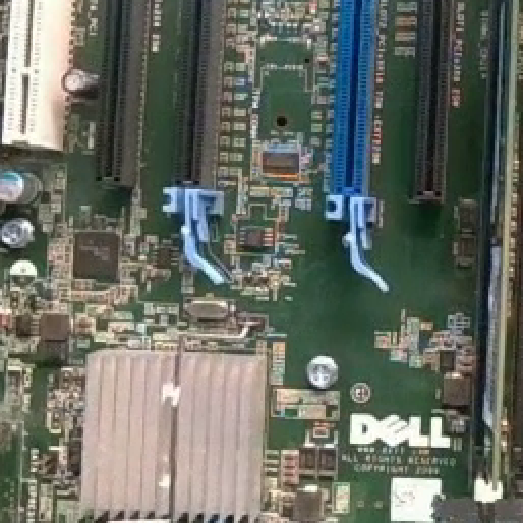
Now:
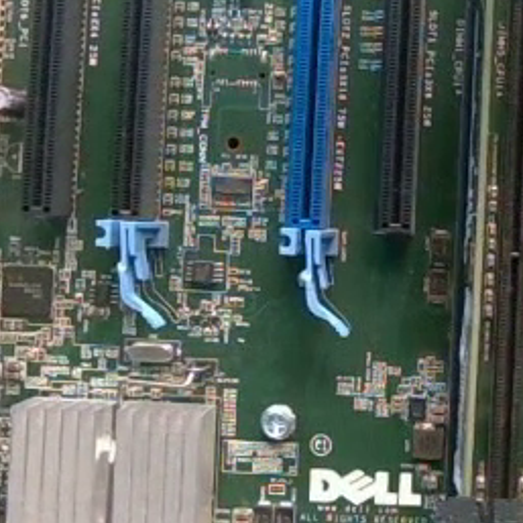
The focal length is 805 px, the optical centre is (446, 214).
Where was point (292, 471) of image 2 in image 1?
[334, 416]
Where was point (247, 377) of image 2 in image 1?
[294, 331]
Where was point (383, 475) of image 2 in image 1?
[416, 419]
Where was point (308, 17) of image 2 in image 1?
[350, 8]
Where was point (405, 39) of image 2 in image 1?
[437, 28]
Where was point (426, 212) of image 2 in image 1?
[454, 183]
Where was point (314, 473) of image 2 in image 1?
[354, 417]
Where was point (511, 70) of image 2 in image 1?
out of view
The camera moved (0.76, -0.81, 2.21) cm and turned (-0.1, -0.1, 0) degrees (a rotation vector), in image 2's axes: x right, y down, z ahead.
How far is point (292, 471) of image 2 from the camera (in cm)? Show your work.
In image 1: (334, 416)
Lens distortion: small
With the camera's turn undone = (334, 416) rotated by (0.1, 0.1, 0) degrees = (335, 414)
Disparity in y = 414 − 471 = -57 px
Pixels from centre = 414 − 214 = 200 px
Depth = (focal length × move down − pixels from centre × move ahead) / disparity = (805 × (-0.81) − 200 × 2.21) / (-57) = (-652.05 − 442) / (-57) = -1094.05 / (-57) = 19.2 cm
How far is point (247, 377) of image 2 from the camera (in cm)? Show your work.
In image 1: (294, 331)
Lens distortion: small
With the camera's turn undone = (294, 331) rotated by (0.1, 0.1, 0) degrees = (295, 330)
Disparity in x = 295 − 247 = 48 px
Pixels from centre = 295 − 446 = -151 px
Depth = (focal length × move right − pixels from centre × move ahead) / disparity = (805 × 0.76 − (-151) × 2.21) / 48 = (611.8 − (-333.71)) / 48 = 945.51 / 48 = 19.7 cm
